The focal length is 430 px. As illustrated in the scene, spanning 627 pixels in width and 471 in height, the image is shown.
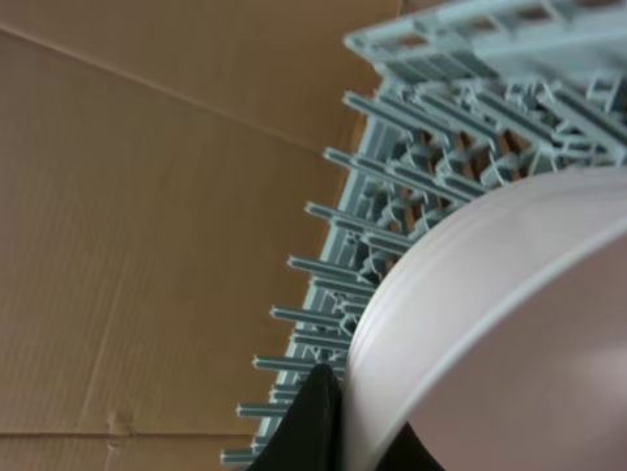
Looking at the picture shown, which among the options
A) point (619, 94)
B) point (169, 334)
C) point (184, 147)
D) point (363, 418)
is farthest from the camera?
point (169, 334)

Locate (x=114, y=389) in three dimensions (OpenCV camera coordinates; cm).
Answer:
(-21.6, 16.7, 47.0)

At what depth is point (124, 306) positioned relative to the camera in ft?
1.492

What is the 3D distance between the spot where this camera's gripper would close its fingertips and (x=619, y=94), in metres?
0.254

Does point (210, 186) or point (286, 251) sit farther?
point (286, 251)

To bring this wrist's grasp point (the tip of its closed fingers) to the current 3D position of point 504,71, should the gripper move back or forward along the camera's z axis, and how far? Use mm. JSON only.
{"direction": "forward", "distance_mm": 205}

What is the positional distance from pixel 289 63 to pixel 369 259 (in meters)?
0.237

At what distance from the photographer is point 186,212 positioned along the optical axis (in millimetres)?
459

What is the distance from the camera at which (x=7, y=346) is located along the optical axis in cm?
41.8

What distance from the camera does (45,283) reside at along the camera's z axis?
41.9cm

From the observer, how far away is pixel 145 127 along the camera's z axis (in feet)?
1.395

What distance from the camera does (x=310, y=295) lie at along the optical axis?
18.35 inches

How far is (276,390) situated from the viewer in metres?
0.466

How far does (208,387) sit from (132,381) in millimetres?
86

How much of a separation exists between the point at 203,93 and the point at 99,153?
0.116 meters

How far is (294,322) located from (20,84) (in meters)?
0.370

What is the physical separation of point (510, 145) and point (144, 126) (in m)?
0.336

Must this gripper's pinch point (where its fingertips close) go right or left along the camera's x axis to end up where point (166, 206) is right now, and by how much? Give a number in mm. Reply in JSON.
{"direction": "left", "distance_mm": 156}

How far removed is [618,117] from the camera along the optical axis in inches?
9.15

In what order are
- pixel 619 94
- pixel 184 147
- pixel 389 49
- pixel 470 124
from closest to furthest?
pixel 619 94
pixel 470 124
pixel 389 49
pixel 184 147

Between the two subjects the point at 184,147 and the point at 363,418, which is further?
the point at 184,147

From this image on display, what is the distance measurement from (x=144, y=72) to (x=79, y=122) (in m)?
0.076

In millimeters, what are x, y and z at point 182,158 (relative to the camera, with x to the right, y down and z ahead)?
(-135, -79, 445)

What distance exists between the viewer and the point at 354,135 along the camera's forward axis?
51.4 centimetres

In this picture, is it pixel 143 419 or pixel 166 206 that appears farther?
pixel 143 419

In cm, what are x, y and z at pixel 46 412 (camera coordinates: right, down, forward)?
(-27.4, 18.2, 44.6)

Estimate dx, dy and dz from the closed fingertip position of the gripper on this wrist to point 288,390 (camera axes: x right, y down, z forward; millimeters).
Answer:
(-31, 134, 366)
